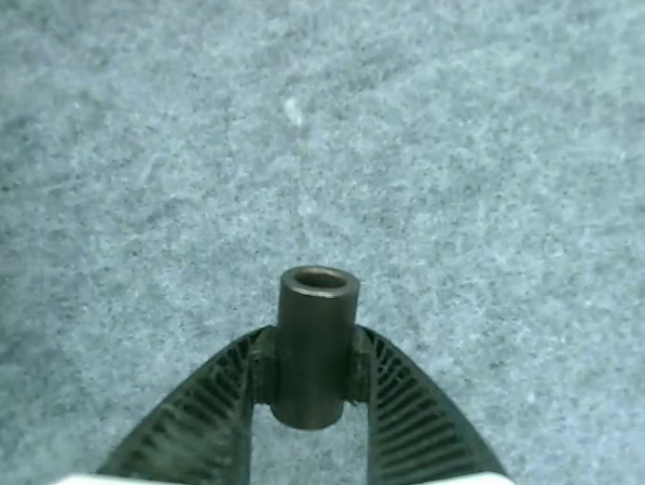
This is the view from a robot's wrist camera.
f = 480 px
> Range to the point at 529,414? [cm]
14.0 centimeters, roughly.
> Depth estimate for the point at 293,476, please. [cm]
Looks like 14.7 centimeters.
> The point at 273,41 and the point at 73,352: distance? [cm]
11.6 centimeters or so.
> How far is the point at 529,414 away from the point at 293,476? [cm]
Around 7.2 centimeters, point to point.
